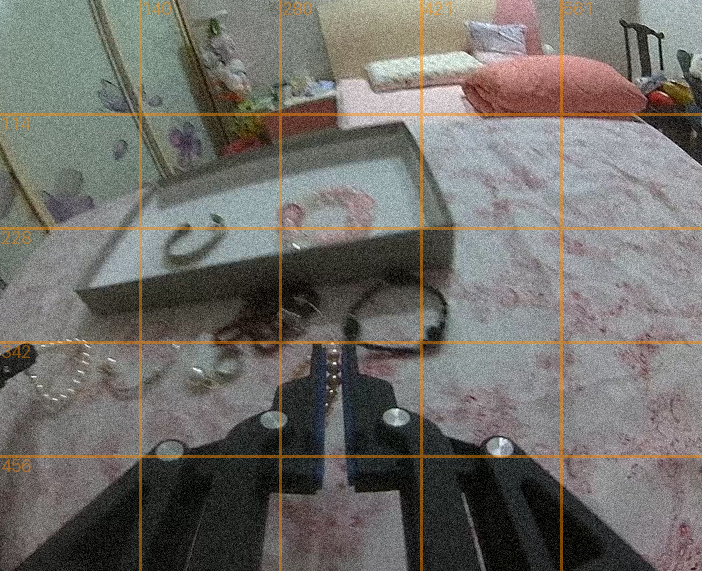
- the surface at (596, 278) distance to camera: 18.3 cm
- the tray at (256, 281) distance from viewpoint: 22.2 cm
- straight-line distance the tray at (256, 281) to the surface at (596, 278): 23.4 cm
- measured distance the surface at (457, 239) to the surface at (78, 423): 31.9 cm
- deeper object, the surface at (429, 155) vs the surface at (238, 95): the surface at (238, 95)
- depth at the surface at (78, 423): 17.2 cm
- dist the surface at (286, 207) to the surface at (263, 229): 2.9 cm
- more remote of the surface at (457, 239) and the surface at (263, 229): the surface at (263, 229)
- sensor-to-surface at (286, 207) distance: 28.5 cm
